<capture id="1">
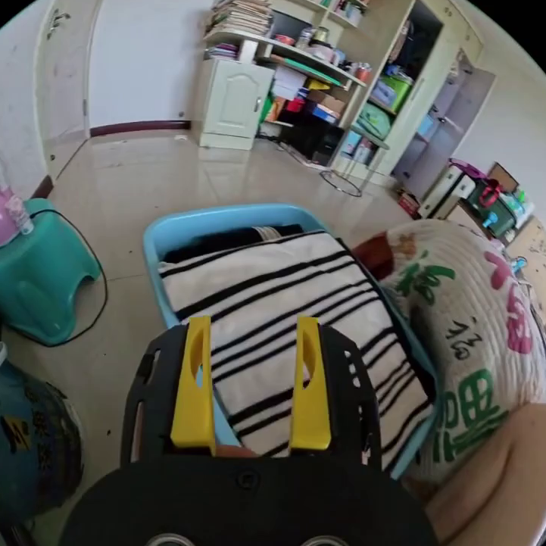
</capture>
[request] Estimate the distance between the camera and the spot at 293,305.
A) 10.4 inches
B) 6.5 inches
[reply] A
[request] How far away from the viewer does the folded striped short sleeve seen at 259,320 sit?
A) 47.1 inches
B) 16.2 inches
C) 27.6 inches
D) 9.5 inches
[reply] D
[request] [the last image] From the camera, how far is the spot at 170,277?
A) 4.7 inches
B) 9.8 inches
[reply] B
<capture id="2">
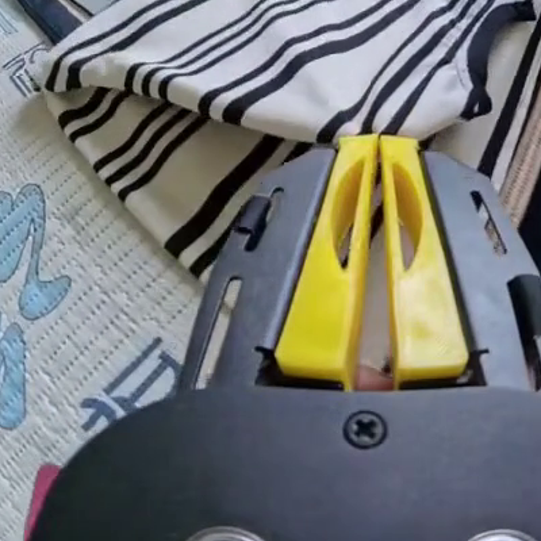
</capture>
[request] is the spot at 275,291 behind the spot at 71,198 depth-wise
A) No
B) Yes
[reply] A
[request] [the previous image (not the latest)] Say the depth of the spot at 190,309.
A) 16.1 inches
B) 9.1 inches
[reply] B
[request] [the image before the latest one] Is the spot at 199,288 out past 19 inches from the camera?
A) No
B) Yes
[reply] A
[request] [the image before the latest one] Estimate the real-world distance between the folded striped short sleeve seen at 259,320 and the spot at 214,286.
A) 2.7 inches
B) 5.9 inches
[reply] A
